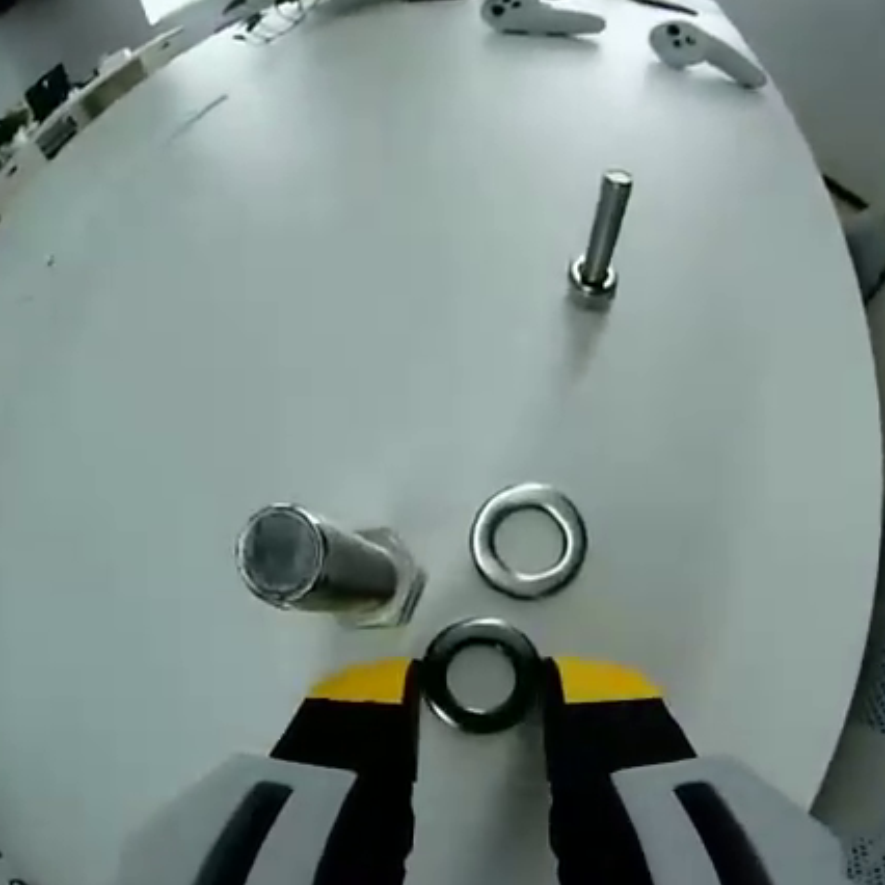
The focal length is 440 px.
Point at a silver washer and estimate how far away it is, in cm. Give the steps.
Position in the image: (545, 499)
Endpoints: (488, 500), (568, 581)
Apparent span = √((568 − 488)² + (581 − 500)²) = 114 px
Real span ≈ 3.7 cm
Depth = focal length × real span ÷ apparent span = 440 × 3.7 ÷ 114 = 14.3 cm
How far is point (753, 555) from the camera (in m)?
0.13
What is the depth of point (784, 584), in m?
0.13
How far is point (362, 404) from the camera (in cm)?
15.5
